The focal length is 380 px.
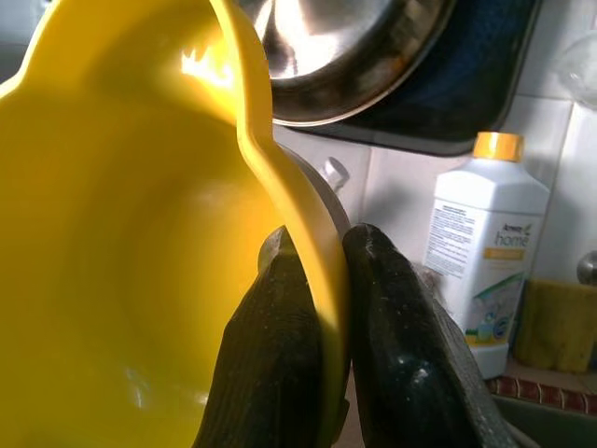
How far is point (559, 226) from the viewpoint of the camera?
0.398 m

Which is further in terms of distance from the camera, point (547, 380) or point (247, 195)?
point (547, 380)

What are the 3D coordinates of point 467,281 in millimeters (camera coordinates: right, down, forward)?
(147, 55, 327)

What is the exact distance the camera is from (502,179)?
315 millimetres

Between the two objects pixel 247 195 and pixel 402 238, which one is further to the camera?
pixel 402 238

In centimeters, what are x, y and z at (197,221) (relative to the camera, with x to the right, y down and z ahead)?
(-3.9, 0.1, 14.3)

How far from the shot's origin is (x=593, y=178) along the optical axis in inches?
15.17

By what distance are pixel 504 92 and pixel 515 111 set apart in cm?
5.1

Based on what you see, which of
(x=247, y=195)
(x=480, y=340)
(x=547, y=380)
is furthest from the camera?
(x=547, y=380)

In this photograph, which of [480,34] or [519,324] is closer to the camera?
[480,34]

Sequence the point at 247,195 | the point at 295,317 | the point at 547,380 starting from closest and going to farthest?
the point at 295,317
the point at 247,195
the point at 547,380

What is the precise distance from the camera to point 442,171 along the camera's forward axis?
0.410m

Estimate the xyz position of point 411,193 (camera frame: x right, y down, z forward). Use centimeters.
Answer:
(12.5, -2.8, 42.0)

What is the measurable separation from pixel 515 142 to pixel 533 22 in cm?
11.7

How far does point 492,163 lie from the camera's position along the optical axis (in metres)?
0.331

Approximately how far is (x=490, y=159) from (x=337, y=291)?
0.322 m

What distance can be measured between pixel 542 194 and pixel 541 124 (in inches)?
4.18

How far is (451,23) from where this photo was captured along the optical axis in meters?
0.334

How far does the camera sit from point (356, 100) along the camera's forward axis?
0.356 metres

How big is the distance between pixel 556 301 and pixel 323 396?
41.6 centimetres

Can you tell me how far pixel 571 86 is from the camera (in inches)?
14.79

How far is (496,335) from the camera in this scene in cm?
34.3

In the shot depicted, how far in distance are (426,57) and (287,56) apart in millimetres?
127
